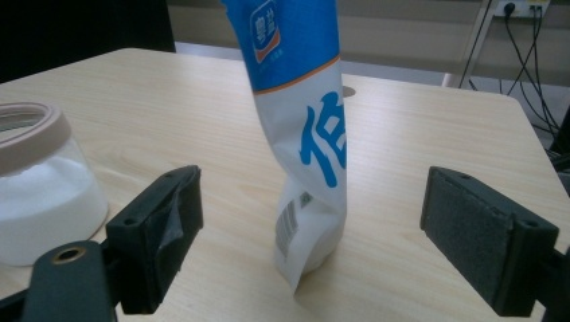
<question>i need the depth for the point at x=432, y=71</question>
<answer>About 1.308 meters</answer>
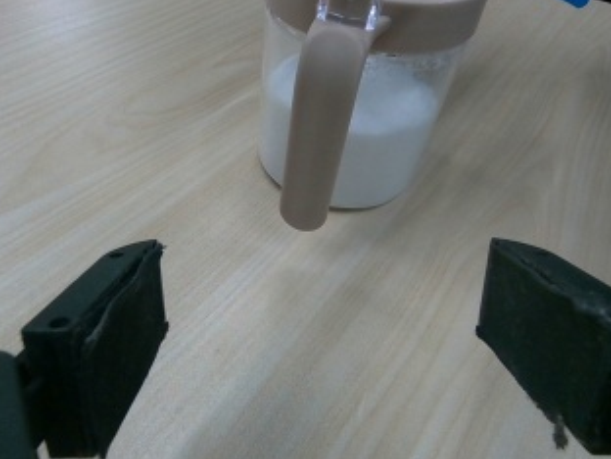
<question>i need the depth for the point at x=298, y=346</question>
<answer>About 0.148 meters</answer>
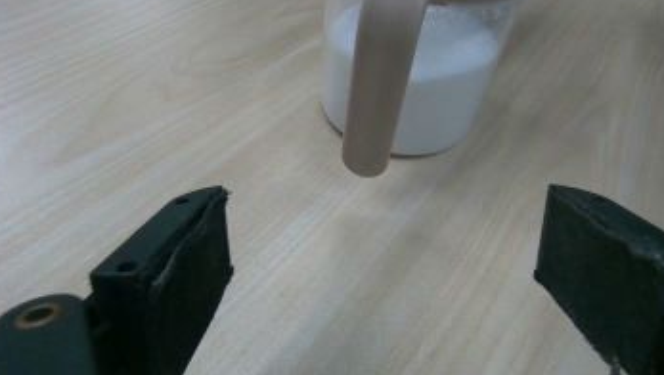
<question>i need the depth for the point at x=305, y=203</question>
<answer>About 0.172 meters</answer>
